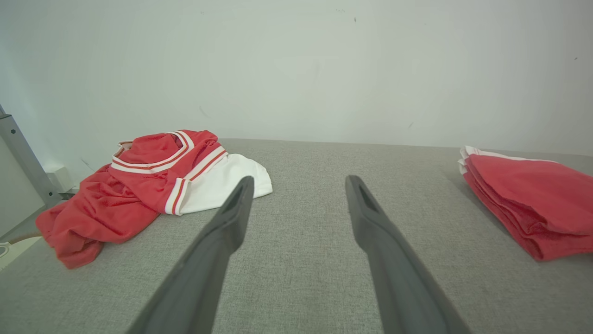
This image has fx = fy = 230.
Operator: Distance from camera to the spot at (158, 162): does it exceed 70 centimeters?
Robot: nope
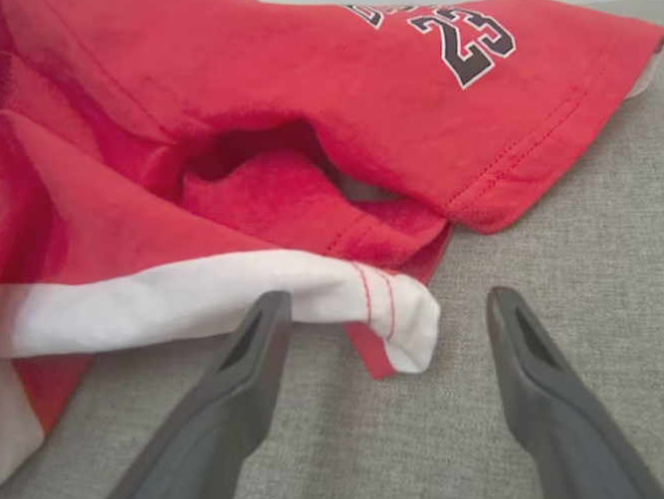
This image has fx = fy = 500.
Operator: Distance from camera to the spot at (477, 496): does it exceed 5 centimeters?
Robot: yep
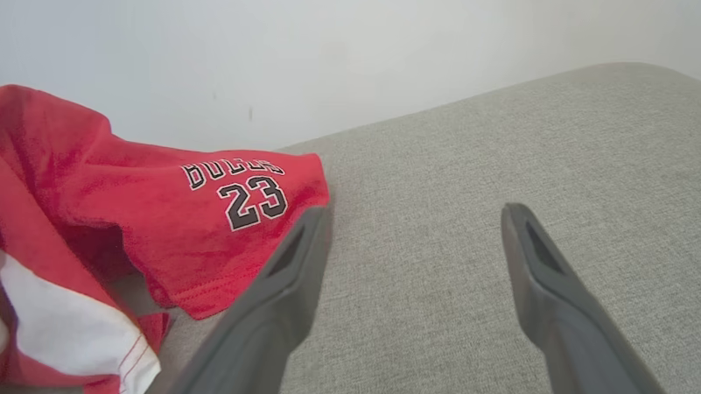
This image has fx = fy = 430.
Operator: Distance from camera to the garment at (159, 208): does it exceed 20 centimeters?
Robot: yep
